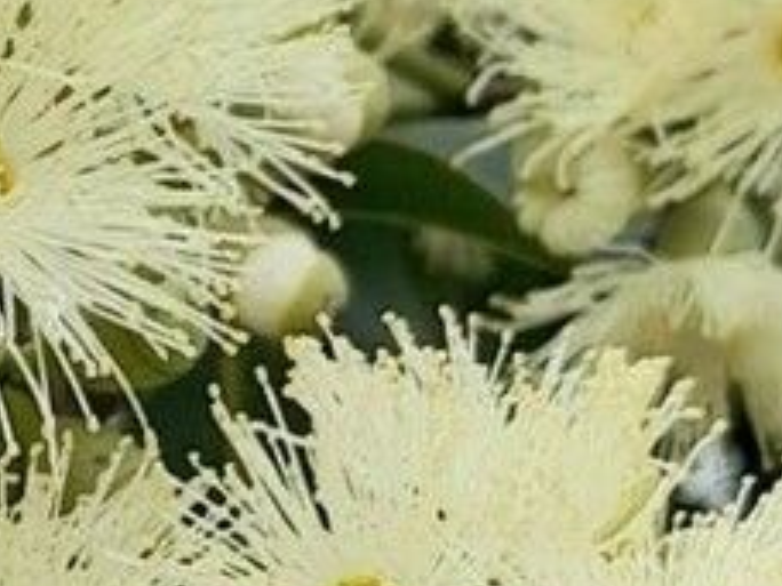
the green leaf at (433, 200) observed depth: 282 mm
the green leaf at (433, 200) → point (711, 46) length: 20 mm
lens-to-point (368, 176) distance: 283 mm
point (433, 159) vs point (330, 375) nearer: point (330, 375)
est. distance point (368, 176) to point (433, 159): 4 mm
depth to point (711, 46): 269 mm
